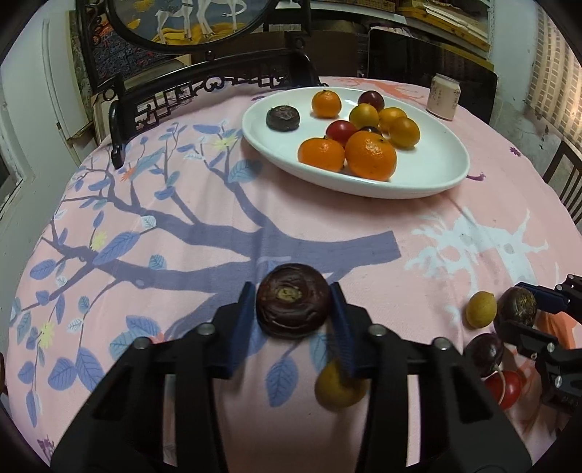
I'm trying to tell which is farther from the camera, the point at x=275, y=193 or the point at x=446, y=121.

point at x=446, y=121

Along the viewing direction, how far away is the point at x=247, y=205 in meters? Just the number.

0.17

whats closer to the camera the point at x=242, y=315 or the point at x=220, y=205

point at x=242, y=315

